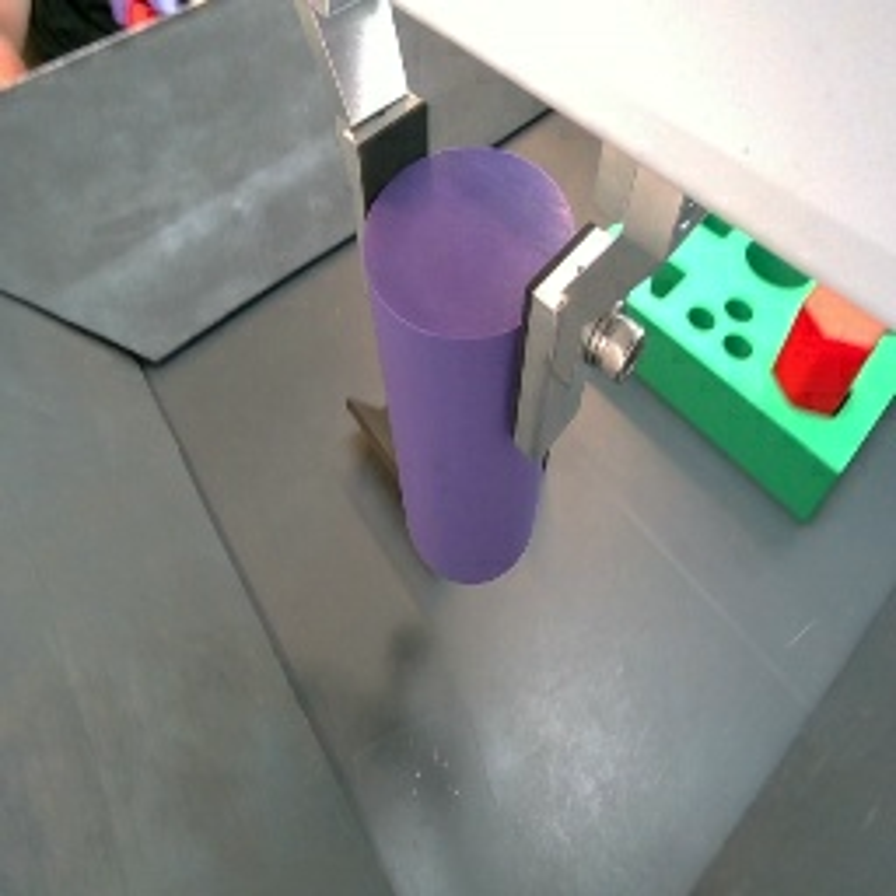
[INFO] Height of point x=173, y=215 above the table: 2.5 inches
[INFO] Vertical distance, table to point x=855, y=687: 0.7 inches
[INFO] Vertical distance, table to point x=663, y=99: 12.6 inches
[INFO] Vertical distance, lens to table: 14.0 inches
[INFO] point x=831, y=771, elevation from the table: 1.1 inches
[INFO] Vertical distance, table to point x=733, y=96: 12.7 inches
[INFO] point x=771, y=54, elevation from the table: 12.9 inches
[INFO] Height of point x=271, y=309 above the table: 0.0 inches
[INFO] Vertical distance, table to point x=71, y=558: 3.2 inches
